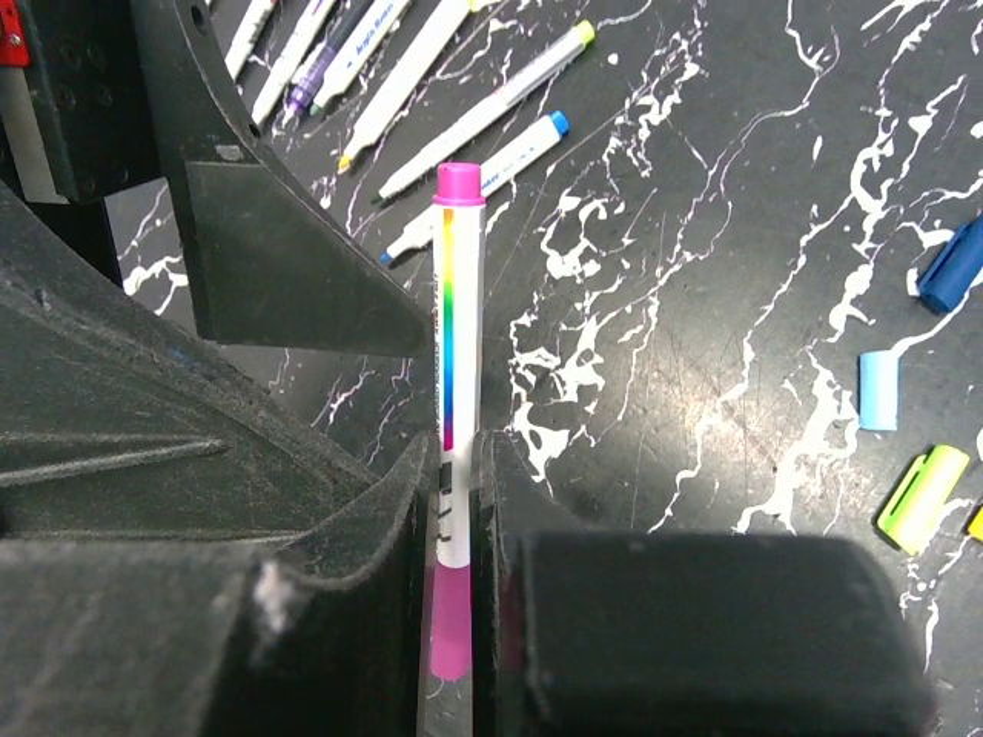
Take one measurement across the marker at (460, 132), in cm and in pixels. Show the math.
Physical size ≈ 12.9 cm
Endpoints: (379, 196), (591, 29)
Size in the image = sqrt((591 - 379)^2 + (196 - 29)^2) = 270 px
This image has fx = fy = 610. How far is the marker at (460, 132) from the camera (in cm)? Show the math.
Distance from the camera = focal length * physical size / size in the image = 610 * 12.9 / 270 = 29.1 cm
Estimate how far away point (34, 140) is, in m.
0.134
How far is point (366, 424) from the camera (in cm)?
29.8
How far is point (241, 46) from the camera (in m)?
0.343
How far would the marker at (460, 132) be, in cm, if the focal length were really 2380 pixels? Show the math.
Distance from the camera = focal length * physical size / size in the image = 2380 * 12.9 / 270 = 113.7 cm
